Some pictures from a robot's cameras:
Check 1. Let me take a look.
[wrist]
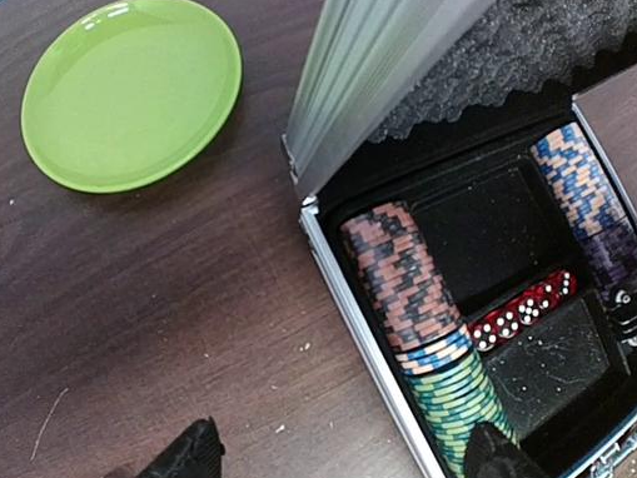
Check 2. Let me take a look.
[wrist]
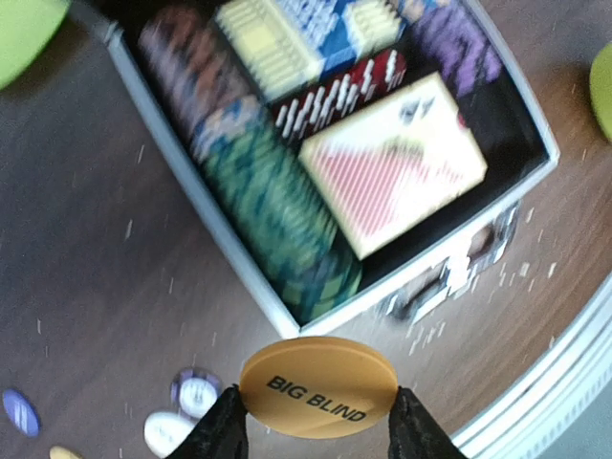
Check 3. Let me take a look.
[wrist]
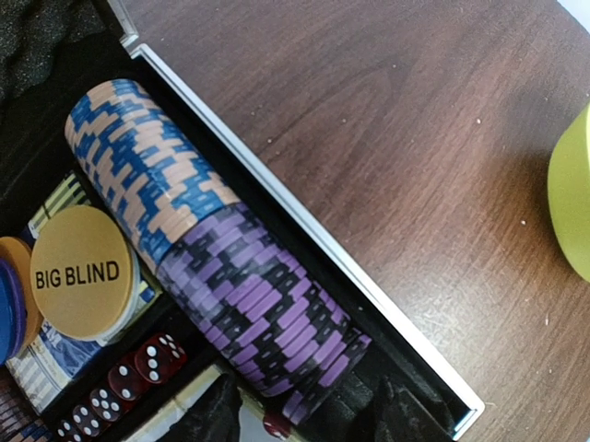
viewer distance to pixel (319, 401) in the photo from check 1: 21.7 cm
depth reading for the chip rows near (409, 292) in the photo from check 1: 19.3 cm
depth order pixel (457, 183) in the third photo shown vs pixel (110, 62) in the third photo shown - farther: pixel (457, 183) in the third photo shown
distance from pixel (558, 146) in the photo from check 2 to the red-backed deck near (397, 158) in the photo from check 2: 16.0 cm
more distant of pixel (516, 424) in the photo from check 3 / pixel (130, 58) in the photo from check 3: pixel (516, 424) in the photo from check 3
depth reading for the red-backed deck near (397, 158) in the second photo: 16.4 cm
